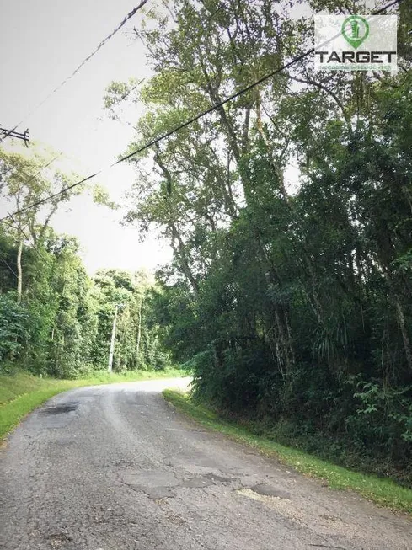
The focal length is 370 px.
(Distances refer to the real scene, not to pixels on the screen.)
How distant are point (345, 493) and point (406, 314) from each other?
3.98 meters

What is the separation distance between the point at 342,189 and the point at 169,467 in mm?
6716

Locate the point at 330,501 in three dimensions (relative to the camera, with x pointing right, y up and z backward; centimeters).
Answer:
(176, -319, -522)

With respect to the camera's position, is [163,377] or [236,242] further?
[163,377]

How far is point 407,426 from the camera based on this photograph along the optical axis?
23.1 feet

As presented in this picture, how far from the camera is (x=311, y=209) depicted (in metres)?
9.12

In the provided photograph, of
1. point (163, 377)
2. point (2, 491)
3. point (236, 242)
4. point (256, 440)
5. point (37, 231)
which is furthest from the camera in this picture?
point (163, 377)

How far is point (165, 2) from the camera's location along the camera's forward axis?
12.1m

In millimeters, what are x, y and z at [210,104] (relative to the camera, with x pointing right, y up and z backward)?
(164, 6618, -14414)

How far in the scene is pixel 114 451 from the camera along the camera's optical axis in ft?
23.5

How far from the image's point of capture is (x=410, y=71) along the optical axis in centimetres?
927

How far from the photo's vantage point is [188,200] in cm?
1859

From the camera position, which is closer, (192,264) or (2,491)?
(2,491)

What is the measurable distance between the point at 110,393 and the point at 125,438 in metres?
10.5

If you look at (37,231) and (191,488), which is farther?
(37,231)

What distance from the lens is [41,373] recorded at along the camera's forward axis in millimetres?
24109

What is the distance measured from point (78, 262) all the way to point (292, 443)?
945 inches

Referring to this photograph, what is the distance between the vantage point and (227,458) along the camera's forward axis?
24.3 ft

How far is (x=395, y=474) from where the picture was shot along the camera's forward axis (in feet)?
23.8

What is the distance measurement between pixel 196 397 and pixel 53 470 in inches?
431

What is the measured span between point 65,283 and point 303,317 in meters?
21.6

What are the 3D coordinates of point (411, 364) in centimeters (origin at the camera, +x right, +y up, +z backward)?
(422, -184, -762)

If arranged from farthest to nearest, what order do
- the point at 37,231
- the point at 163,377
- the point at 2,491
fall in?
the point at 163,377, the point at 37,231, the point at 2,491
